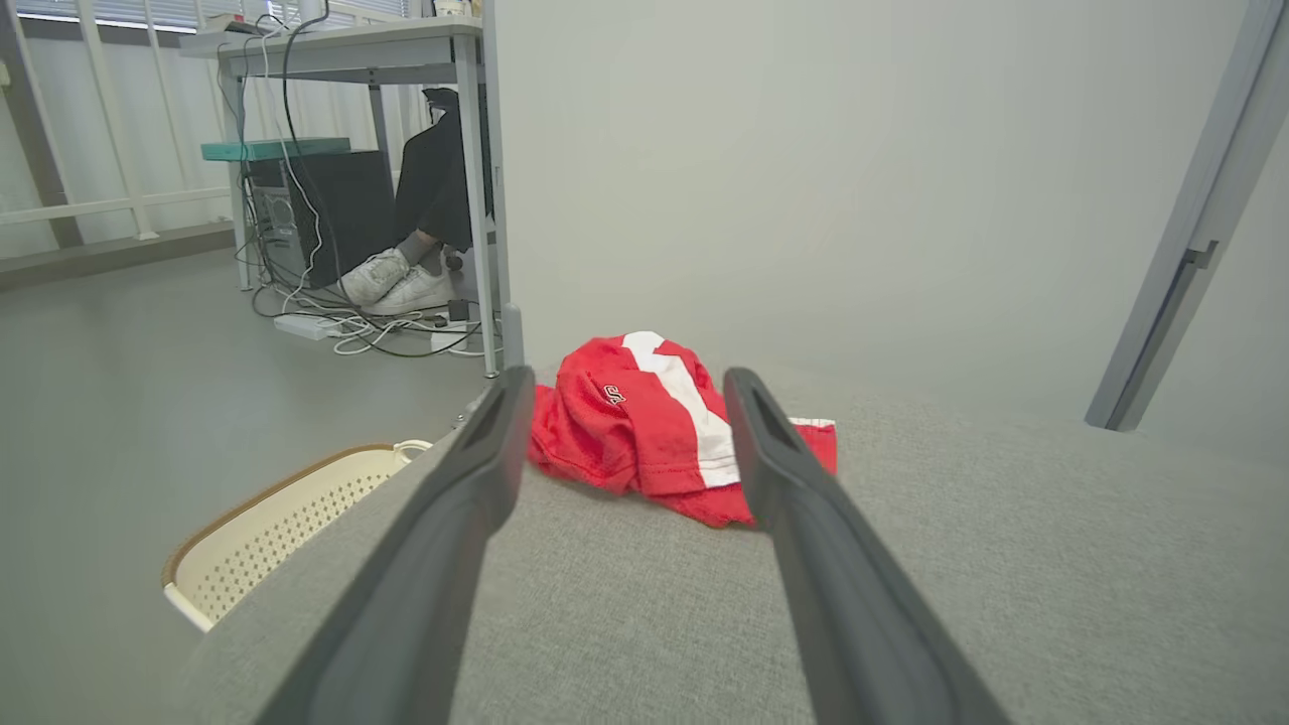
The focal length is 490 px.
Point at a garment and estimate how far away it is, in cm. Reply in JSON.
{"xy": [628, 416], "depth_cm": 31.2}
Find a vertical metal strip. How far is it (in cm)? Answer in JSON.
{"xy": [127, 179], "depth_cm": 195.0}
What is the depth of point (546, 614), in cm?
23.9
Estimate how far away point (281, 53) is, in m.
1.198
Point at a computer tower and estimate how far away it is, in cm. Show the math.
Pixel: (346, 182)
Opposite edges: (316, 154), (334, 282)
Size in pixels = √((334 - 316)² + (282 - 154)²) = 129 px
Physical size ≈ 43.9 cm
Depth = focal length · physical size / size in pixels = 490 · 43.9 / 129 = 166.8 cm
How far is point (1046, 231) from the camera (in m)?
0.612
